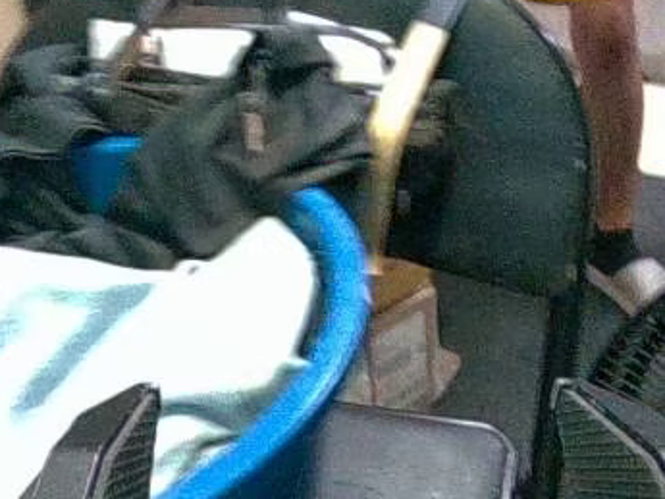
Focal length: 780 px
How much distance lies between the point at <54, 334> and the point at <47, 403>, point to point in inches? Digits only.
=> 1.1
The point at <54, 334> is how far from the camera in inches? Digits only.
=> 11.1
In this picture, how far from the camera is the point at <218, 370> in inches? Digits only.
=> 11.4
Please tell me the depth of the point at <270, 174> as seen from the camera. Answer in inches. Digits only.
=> 15.4
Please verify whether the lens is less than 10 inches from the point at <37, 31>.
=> No
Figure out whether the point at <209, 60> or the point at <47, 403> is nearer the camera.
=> point at <47, 403>
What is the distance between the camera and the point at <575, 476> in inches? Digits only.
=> 4.2
